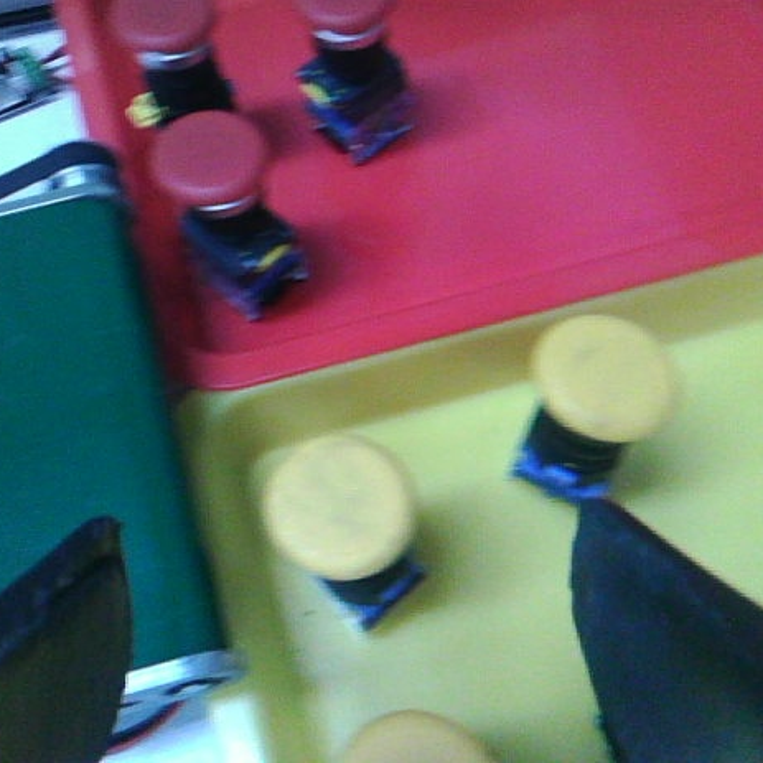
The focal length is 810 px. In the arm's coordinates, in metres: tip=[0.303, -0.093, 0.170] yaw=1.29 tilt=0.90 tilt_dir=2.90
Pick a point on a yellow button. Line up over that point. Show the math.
Yellow button: at (338, 498)
Where the gripper would land: (386, 716)
Gap right in the image ≈ -0.009 m
Gap up in the image ≈ 0.041 m
Image right, in the arm's axes = (cos(yaw), sin(yaw)) = (cos(1.29), sin(1.29)) = (0.277, 0.961)
Image up, in the arm's axes = (-sin(yaw), cos(yaw)) = (-0.961, 0.277)
Move = gap right × image right + gap up × image up = -0.009 × (0.277, 0.961) + 0.041 × (-0.961, 0.277) = (-0.042, 0.003) m
New position = tip + move = (0.303, -0.093) + (-0.042, 0.003) = (0.261, -0.090) m
Distance to move = √((-0.042)² + 0.003²) = 0.042 m
Lined up before the move (within 0.02 m)? 0.042 ≥ 0.02, so no
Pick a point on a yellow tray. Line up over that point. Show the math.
Yellow tray: at (757, 478)
Where the gripper would land: (386, 716)
Gap right in the image ≈ 0.130 m
Gap up in the image ≈ 0.072 m
Image right, in the arm's axes = (cos(yaw), sin(yaw)) = (cos(1.29), sin(1.29)) = (0.277, 0.961)
Image up, in the arm's axes = (-sin(yaw), cos(yaw)) = (-0.961, 0.277)
Move = gap right × image right + gap up × image up = 0.130 × (0.277, 0.961) + 0.072 × (-0.961, 0.277) = (-0.033, 0.145) m
New position = tip + move = (0.303, -0.093) + (-0.033, 0.145) = (0.270, 0.052) m
Distance to move = √((-0.033)² + 0.145²) = 0.149 m
Lined up before the move (within 0.02 m)? 0.149 ≥ 0.02, so no
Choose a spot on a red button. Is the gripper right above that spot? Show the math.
Red button: at (163, 12)
Where the gripper would land: (386, 716)
Gap right in the image ≈ -0.068 m
Gap up in the image ≈ 0.221 m
Image right, in the arm's axes = (cos(yaw), sin(yaw)) = (cos(1.29), sin(1.29)) = (0.277, 0.961)
Image up, in the arm's axes = (-sin(yaw), cos(yaw)) = (-0.961, 0.277)
Move = gap right × image right + gap up × image up = -0.068 × (0.277, 0.961) + 0.221 × (-0.961, 0.277) = (-0.231, -0.004) m
New position = tip + move = (0.303, -0.093) + (-0.231, -0.004) = (0.072, -0.097) m
Distance to move = √((-0.231)² + (-0.004)²) = 0.231 m
Lined up (within 0.02 m)? 0.231 ≥ 0.02, so no
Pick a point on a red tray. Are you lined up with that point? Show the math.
Red tray: at (628, 129)
Where the gripper would land: (386, 716)
Gap right in the image ≈ 0.114 m
Gap up in the image ≈ 0.229 m
Image right, in the arm's axes = (cos(yaw), sin(yaw)) = (cos(1.29), sin(1.29)) = (0.277, 0.961)
Image up, in the arm's axes = (-sin(yaw), cos(yaw)) = (-0.961, 0.277)
Move = gap right × image right + gap up × image up = 0.114 × (0.277, 0.961) + 0.229 × (-0.961, 0.277) = (-0.188, 0.173) m
New position = tip + move = (0.303, -0.093) + (-0.188, 0.173) = (0.115, 0.080) m
Distance to move = √((-0.188)² + 0.173²) = 0.255 m
Lined up (within 0.02 m)? 0.255 ≥ 0.02, so no
